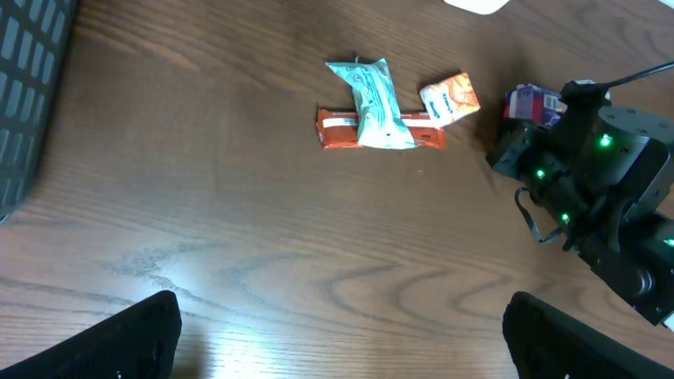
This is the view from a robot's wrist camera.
Prompt: Tell me how far the end effector's fingertips are from the pale green packet at x=384, y=133.
[a] 606 millimetres [b] 303 millimetres
Response: b

Prompt: How far does the orange snack packet at x=338, y=122 lie from the point of view of this shot?
[a] 1045 millimetres [b] 649 millimetres [c] 250 millimetres [d] 403 millimetres
Response: d

